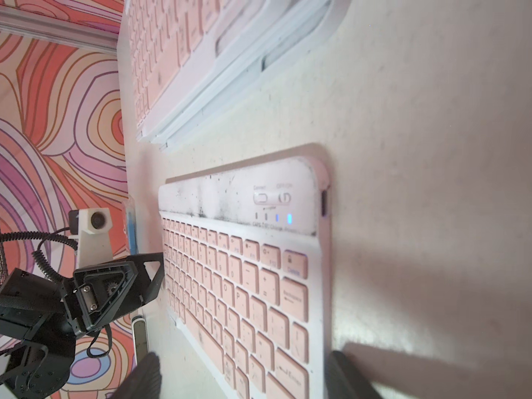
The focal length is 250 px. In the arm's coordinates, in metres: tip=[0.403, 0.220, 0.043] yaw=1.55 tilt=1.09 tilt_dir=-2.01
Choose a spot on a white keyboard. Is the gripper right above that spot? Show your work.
White keyboard: at (247, 226)
Where the gripper would land: (301, 345)
Gap right in the image ~ -0.043 m
Gap up in the image ~ 0.045 m
Image right, in the arm's axes = (cos(yaw), sin(yaw)) = (cos(1.55), sin(1.55)) = (0.021, 1.000)
Image up, in the arm's axes = (-sin(yaw), cos(yaw)) = (-1.000, 0.021)
Move = gap right * image right + gap up * image up = -0.043 * (0.021, 1.000) + 0.045 * (-1.000, 0.021) = (-0.046, -0.042) m
Goal = tip + move = (0.403, 0.220) + (-0.046, -0.042) = (0.357, 0.178) m
Length of the move = sqrt((-0.046)**2 + (-0.042)**2) = 0.062 m
Lined up (within 0.02 m)? 0.062 >= 0.02, so no
